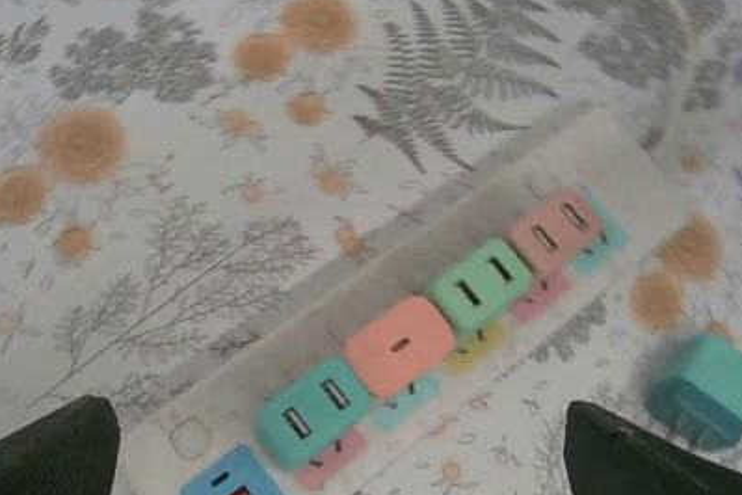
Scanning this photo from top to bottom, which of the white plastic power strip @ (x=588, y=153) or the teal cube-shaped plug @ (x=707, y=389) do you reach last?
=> the teal cube-shaped plug
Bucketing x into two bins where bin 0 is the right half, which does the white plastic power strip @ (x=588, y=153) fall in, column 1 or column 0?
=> column 0
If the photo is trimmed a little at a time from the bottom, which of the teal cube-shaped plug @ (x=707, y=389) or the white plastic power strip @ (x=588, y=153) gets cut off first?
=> the teal cube-shaped plug
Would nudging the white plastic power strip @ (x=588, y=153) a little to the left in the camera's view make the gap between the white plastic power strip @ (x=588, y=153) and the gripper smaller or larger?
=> smaller
